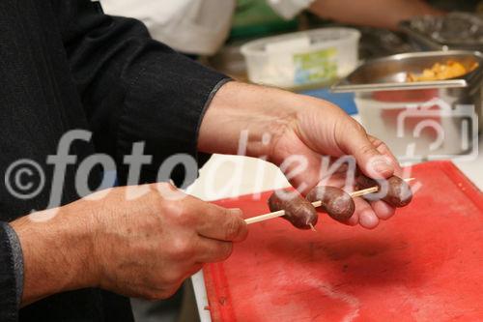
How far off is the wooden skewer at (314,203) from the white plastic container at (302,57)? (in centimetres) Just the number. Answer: 50.2
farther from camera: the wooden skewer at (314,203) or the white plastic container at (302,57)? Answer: white plastic container
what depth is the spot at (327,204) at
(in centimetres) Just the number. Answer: 82.3
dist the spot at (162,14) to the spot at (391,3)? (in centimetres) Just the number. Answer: 37.5
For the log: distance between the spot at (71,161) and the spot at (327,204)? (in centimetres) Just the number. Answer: 23.6
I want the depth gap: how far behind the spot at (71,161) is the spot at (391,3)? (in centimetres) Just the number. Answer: 59.6
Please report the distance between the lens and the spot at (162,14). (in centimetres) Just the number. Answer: 129.1
